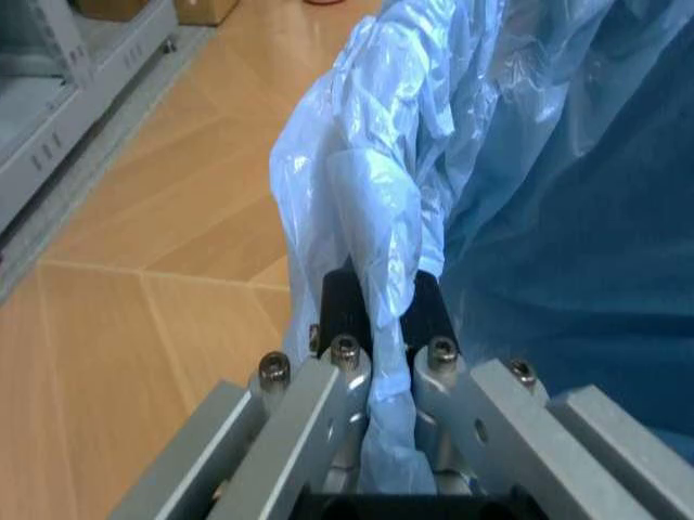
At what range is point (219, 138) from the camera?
76.5 cm

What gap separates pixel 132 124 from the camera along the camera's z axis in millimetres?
796

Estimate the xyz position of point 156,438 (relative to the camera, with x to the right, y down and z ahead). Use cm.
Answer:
(-22.4, 15.8, 41.4)

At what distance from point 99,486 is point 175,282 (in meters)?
0.229

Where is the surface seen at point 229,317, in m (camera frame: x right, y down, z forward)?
(-0.167, 0.061, 0.508)

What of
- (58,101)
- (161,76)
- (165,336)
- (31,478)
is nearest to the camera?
(31,478)

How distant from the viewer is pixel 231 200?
2.127 feet

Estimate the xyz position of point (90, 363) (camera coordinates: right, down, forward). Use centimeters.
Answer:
(-34.0, 10.2, 46.4)

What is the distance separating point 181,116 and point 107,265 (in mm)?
367

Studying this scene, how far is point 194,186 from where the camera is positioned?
671 mm

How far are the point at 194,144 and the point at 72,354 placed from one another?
1.323ft

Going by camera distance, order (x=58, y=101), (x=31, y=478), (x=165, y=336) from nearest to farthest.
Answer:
(x=31, y=478) → (x=165, y=336) → (x=58, y=101)

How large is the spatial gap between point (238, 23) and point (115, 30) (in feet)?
1.213

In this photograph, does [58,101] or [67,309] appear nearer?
[67,309]

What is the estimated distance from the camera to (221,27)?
1107 millimetres

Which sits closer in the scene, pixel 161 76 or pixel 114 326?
pixel 114 326

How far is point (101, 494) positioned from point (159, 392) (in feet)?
0.321

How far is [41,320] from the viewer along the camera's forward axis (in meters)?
0.503

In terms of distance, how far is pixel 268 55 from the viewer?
3.228 ft

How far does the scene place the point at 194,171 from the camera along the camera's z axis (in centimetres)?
69.7

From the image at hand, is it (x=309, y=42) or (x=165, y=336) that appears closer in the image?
(x=165, y=336)

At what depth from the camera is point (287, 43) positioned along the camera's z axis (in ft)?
3.378

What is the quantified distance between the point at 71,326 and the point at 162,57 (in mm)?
710
